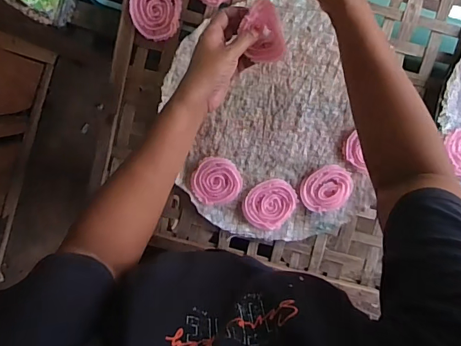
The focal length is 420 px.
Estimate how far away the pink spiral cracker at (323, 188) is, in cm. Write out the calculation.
Endpoints: (299, 188), (353, 188)
Physical size ≈ 8.4 cm
Apparent size = 353 − 299 = 54 px
Distance from the camera = focal length × physical size ÷ apparent size = 420 × 8.4 ÷ 54 = 65.3 cm
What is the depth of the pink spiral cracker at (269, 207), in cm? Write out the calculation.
Endpoints: (242, 204), (296, 204)
Physical size ≈ 8.5 cm
Apparent size = 296 − 242 = 54 px
Distance from the camera = focal length × physical size ÷ apparent size = 420 × 8.5 ÷ 54 = 66.1 cm
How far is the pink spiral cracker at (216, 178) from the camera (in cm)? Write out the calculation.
Endpoints: (189, 181), (242, 181)
Physical size ≈ 8.3 cm
Apparent size = 242 − 189 = 53 px
Distance from the camera = focal length × physical size ÷ apparent size = 420 × 8.3 ÷ 53 = 65.8 cm
